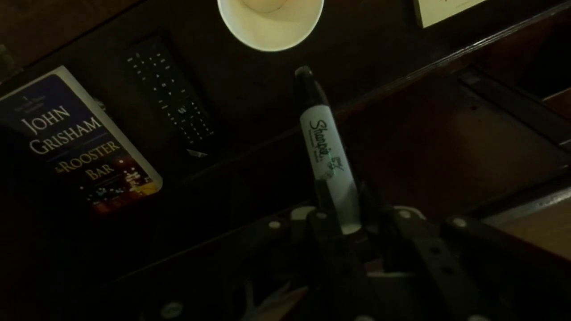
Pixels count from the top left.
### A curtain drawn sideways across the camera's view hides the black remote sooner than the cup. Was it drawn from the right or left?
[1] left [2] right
1

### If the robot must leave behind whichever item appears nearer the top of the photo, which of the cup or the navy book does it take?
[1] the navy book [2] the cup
1

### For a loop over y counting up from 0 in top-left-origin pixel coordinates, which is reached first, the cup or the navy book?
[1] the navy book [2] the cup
2

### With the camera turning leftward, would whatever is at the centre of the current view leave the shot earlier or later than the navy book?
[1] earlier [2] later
1

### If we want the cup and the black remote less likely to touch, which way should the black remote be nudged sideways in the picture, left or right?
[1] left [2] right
1

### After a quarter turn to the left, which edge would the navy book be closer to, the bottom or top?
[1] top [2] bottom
2

